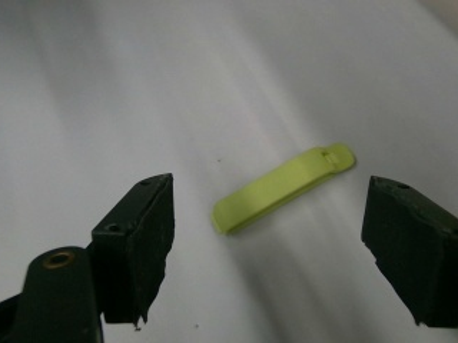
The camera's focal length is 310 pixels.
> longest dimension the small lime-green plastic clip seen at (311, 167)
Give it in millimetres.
roughly 68 millimetres
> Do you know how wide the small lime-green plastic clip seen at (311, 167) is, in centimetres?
roughly 1.4 centimetres
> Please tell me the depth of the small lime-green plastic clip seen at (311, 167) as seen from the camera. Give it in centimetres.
roughly 13.2 centimetres
